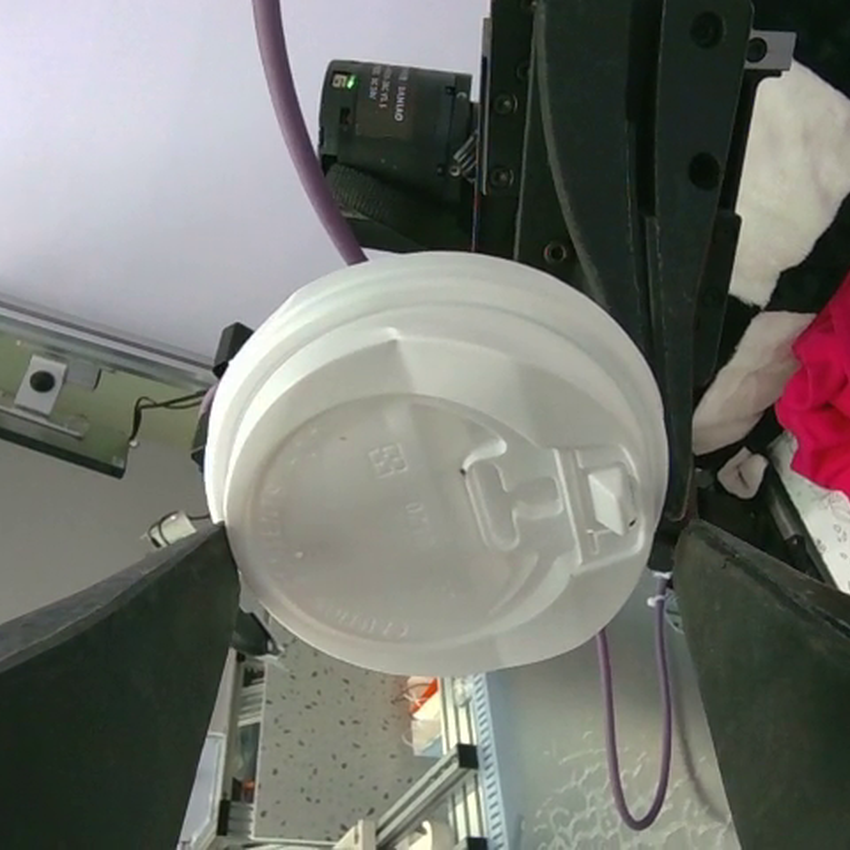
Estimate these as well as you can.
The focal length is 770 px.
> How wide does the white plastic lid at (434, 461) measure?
Something like 8.1 cm.
